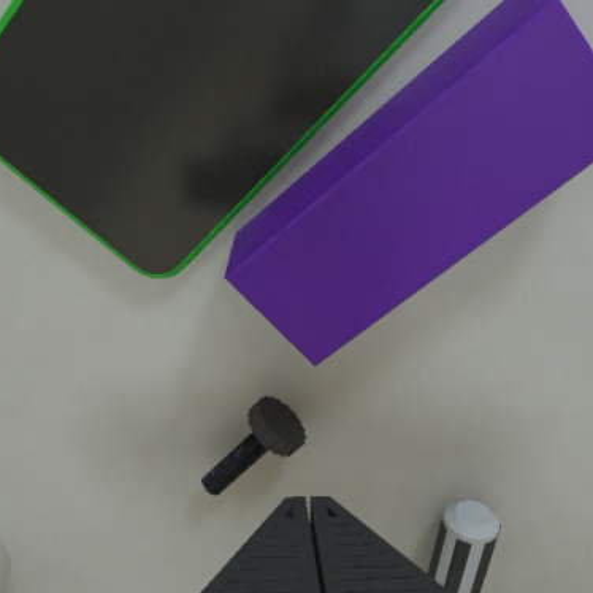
Prompt: Please say distance from gripper finger tip until the bolt @ [268, 433]. Report lengths in m. No need to be exact. Digits only.
Response: 0.06

Prompt: To aim straight at the screwdriver @ [465, 549], how far up or down in the end effector's frame should the gripper travel? Report lengths in m. No need to be exact. Digits only. Count down as positive.
Response: 0.05

Prompt: Robot, how far up or down in your own frame do you need to shift to line up with the block @ [430, 176]? Report lengths in m. No need to be exact. Digits only. Use signs: + is down.
Response: -0.07

Prompt: Determine if the screwdriver @ [465, 549] is positioned left of the end effector.
Response: no

Prompt: Gripper needs to face the spot at pixel [173, 210]. What's the shift across and up/down? Report lengths in m. No need to be exact. Digits only. Count right and down as positive.
Response: (-0.03, -0.06)

